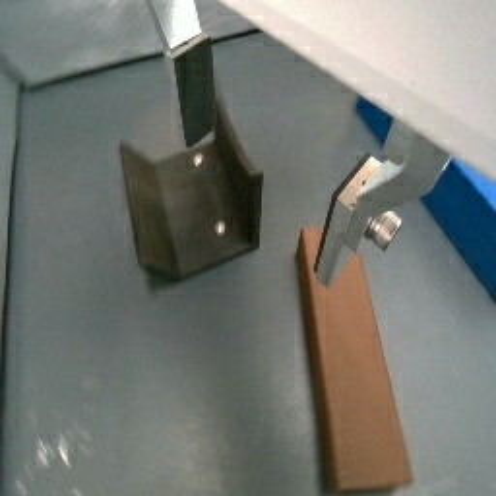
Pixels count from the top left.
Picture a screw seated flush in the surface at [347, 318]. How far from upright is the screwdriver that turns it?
0 degrees

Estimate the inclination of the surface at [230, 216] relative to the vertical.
90 degrees

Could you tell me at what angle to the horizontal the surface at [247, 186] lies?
89 degrees

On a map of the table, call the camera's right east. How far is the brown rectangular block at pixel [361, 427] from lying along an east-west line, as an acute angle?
87 degrees

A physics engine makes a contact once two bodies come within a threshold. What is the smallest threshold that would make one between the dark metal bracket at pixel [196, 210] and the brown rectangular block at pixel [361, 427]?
3.4 cm

